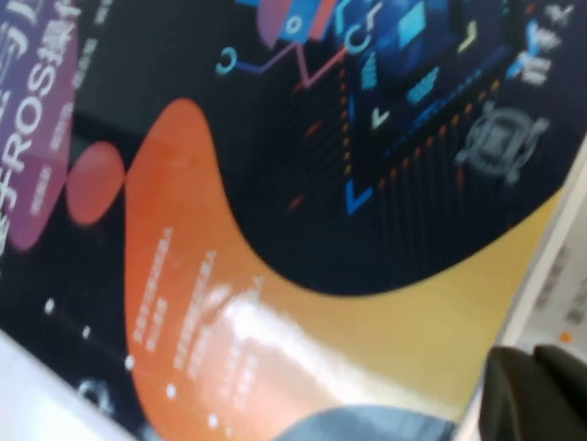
Out of the spot at pixel (x=381, y=308) and the spot at pixel (x=106, y=100), the one further from the camera is the spot at pixel (x=106, y=100).
The camera is separated from the spot at pixel (x=182, y=298) by 17.1 cm.
In the real scene, the spot at pixel (x=78, y=42) and the spot at pixel (x=381, y=308) are separated by 13.3 cm, point to point.
Of the spot at pixel (x=78, y=42) and the spot at pixel (x=302, y=438), the one farther from the camera is the spot at pixel (x=78, y=42).
